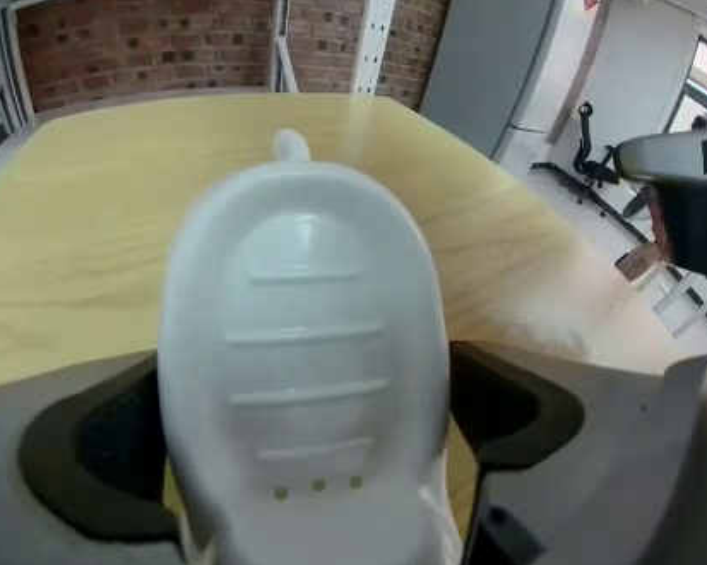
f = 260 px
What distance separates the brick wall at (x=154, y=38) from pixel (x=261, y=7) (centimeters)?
39.4
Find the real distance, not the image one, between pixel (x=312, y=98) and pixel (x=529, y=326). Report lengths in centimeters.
41.2
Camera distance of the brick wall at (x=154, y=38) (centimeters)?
44.1
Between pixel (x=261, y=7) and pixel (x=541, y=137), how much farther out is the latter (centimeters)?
53.8
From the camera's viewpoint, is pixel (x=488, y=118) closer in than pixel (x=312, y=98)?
No
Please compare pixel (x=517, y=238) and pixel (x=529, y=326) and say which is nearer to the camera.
pixel (x=529, y=326)
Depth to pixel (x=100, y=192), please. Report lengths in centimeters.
14.2
